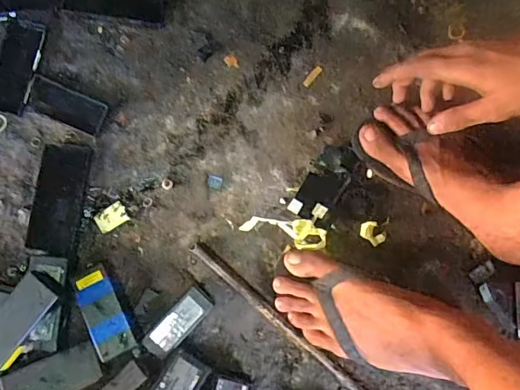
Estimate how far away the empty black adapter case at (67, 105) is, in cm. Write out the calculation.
Edges: (29, 89), (105, 123)
Actual size: about 10.6 cm
Size in the image = sqrt((105 - 29)^2 + (123 - 89)^2) = 83 px
Focal length: about 470 px
Depth = focal length * actual size / size in the image = 470 * 10.6 / 83 = 60.0 cm
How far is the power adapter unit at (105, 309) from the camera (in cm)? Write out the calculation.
Edges: (84, 275), (121, 356)
Actual size: about 10.2 cm
Size in the image = sqrt((121 - 84)^2 + (356 - 275)^2) = 89 px
Depth = focal length * actual size / size in the image = 470 * 10.2 / 89 = 53.9 cm
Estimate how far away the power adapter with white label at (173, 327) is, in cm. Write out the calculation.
Edges: (205, 294), (149, 353)
Actual size: about 9.2 cm
Size in the image = sqrt((205 - 149)^2 + (353 - 294)^2) = 81 px
Depth = focal length * actual size / size in the image = 470 * 9.2 / 81 = 53.4 cm
